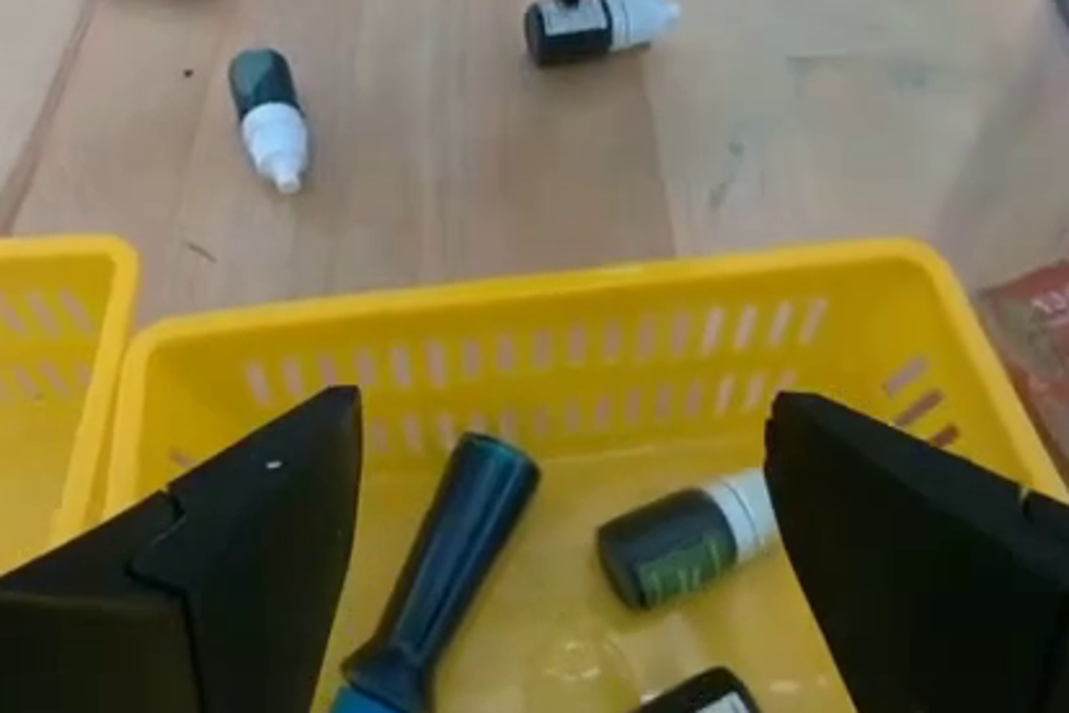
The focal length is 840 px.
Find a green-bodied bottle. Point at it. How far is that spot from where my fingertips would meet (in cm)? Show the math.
Where the fingertips would meet: pixel (560, 420), depth ~ 10.9 cm
Green-bodied bottle: pixel (682, 543), depth ~ 16.4 cm
Ahead = object depth - fingertip depth = 16.4 - 10.9 = 5.5 cm
Right of the fingertips ~ 2.9 cm
Down from the fingertips ~ 3.4 cm
Total distance = sqrt(ahead**2 + right**2 + down**2) = sqrt(5.5**2 + 2.9**2 + 3.4**2) = 7.1 cm
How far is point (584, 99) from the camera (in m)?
0.260
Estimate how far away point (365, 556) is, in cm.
18.1
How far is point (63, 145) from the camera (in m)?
0.253
